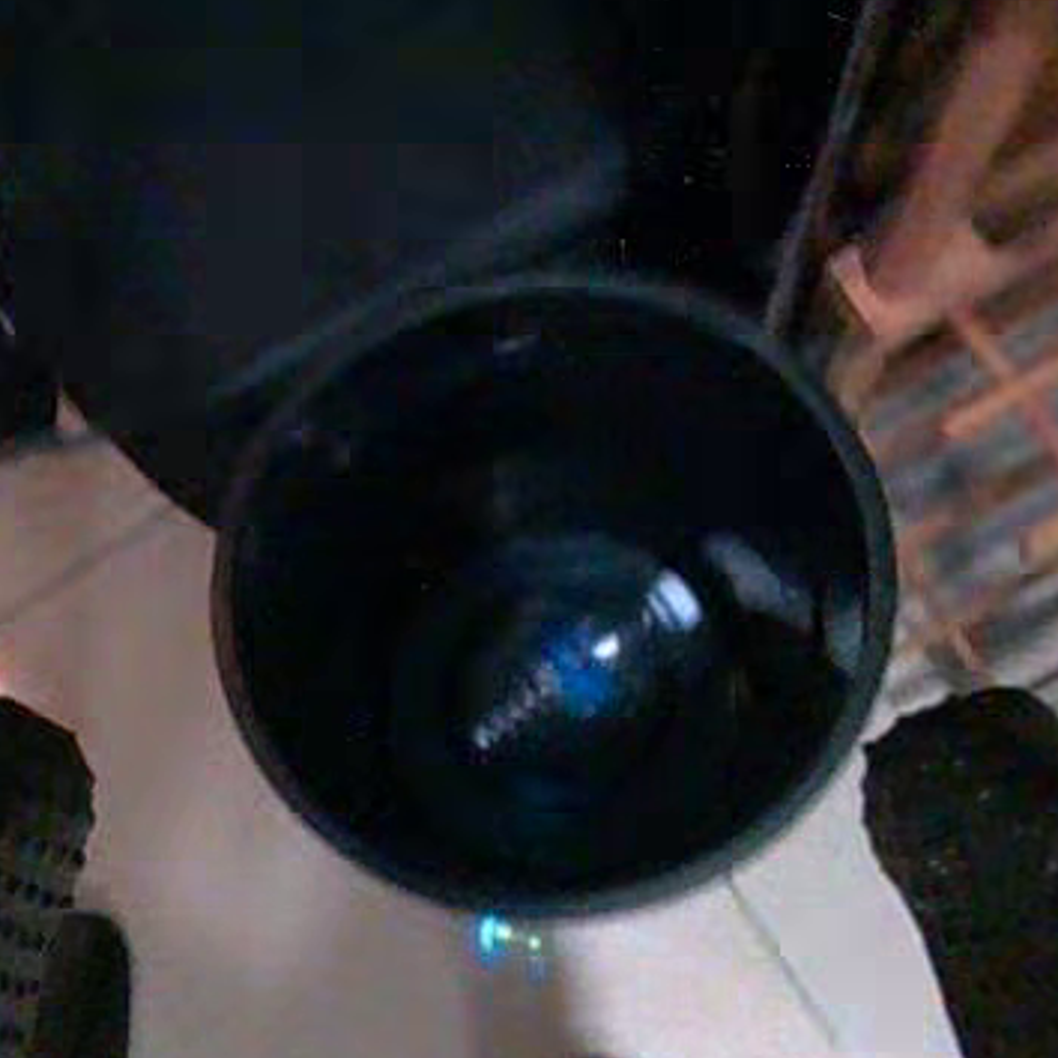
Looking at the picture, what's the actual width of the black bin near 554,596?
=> 23.0 centimeters.
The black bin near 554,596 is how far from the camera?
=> 63.6 centimeters.
